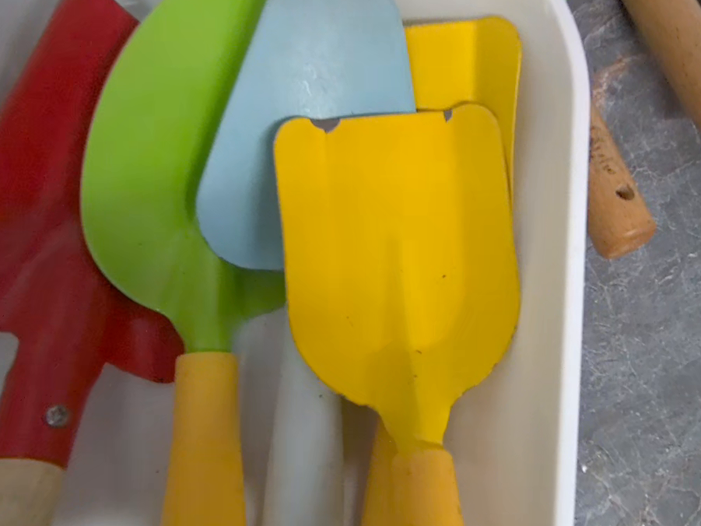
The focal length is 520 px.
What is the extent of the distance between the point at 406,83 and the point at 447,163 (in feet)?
0.097

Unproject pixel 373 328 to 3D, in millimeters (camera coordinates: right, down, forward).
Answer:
(8, 18, 149)

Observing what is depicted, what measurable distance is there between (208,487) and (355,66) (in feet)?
0.398

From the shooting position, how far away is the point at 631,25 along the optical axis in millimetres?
234

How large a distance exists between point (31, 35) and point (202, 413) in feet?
0.339

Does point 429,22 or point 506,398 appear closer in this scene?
point 506,398

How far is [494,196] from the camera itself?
5.92 inches

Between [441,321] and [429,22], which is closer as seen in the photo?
[441,321]

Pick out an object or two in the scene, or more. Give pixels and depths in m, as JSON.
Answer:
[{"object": "green shovel", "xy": [159, 165], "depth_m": 0.157}, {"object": "pale blue shovel", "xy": [311, 85], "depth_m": 0.161}, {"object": "yellow shovel", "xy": [401, 261], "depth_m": 0.151}, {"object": "red shovel", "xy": [20, 230], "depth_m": 0.141}]

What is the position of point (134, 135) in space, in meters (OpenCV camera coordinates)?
(-0.058, -0.033, 0.155)

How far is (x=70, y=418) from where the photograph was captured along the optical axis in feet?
0.449

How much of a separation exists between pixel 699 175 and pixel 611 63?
0.063 meters

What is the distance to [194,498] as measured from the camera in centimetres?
14.3

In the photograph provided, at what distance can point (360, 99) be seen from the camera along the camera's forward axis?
0.164 metres

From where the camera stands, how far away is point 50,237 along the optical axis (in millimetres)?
144

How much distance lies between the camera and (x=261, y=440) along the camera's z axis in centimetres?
16.8

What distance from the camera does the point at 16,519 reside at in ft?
0.399
